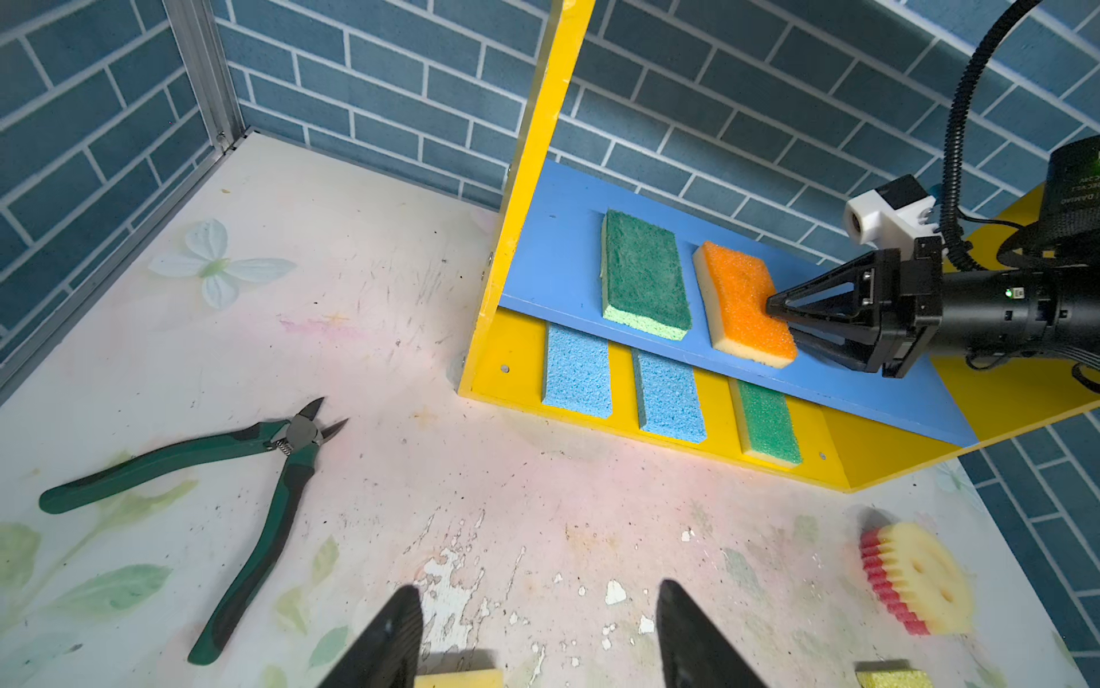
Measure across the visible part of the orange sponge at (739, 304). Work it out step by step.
True span: about 11.8 cm
Edge pixels: (718, 245), (760, 362)
Span in pixels = sqrt((760 - 718)^2 + (362 - 245)^2) = 124 px
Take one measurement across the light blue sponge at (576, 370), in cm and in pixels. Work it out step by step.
True span: about 7.5 cm
Edge pixels: (545, 368), (609, 373)
Span in pixels = sqrt((609 - 545)^2 + (373 - 368)^2) = 64 px
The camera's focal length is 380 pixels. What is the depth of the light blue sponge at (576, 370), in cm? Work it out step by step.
Depth = focal length * true span / span in pixels = 380 * 7.5 / 64 = 44.5 cm
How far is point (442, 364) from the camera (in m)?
0.41
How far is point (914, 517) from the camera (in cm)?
51.9
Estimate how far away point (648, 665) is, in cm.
32.3
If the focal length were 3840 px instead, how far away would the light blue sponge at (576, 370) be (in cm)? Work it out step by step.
Depth = focal length * true span / span in pixels = 3840 * 7.5 / 64 = 450.0 cm
